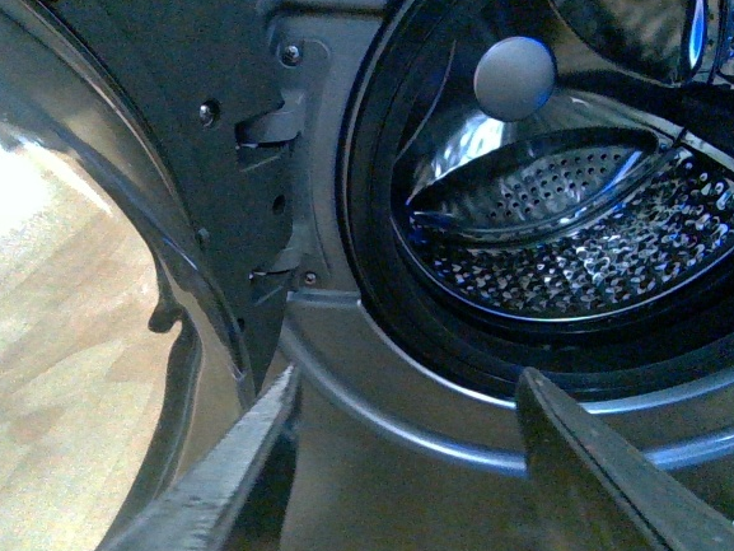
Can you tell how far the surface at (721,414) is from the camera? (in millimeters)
About 427 millimeters from the camera.
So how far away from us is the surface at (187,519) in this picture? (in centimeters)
Its depth is about 6.0 centimeters.
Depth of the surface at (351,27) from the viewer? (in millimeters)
I'd say 270 millimeters.
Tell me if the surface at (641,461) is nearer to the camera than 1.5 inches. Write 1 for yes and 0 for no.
0
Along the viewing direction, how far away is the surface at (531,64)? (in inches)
Depth: 28.1 inches.
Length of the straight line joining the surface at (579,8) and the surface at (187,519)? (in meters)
Roughly 0.785 meters.
